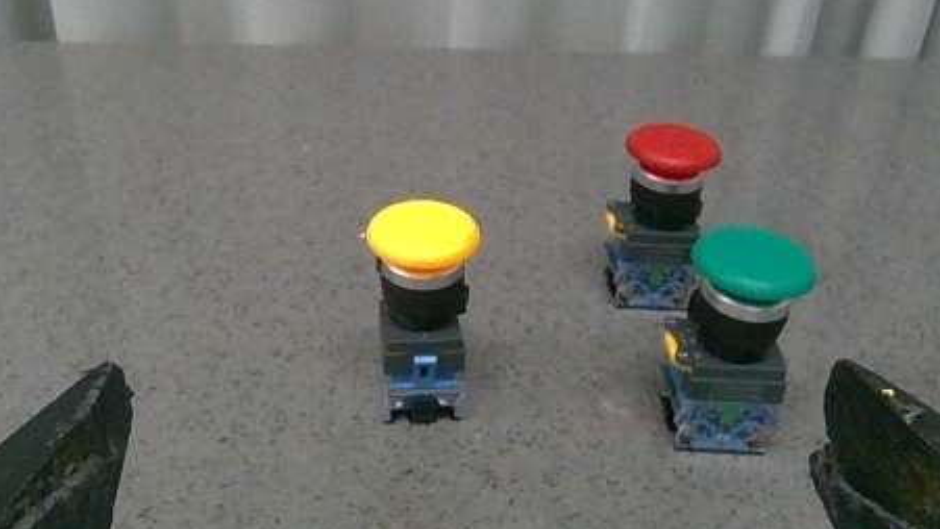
> Could you say whether the red button at (672, 192) or the yellow button at (422, 294) is closer to the end effector tips? Format: JSON
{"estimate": "yellow button"}
> How far forward, along the gripper's axis, is the green button at (749, 317) from the tips of the jaws? (in millimetres) No need to be exact. Format: JSON
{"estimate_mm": 130}
> How far across, left or right, is the green button at (749, 317) from the jaws? (in millimetres) No need to be exact. Format: JSON Count left as positive.
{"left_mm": -105}
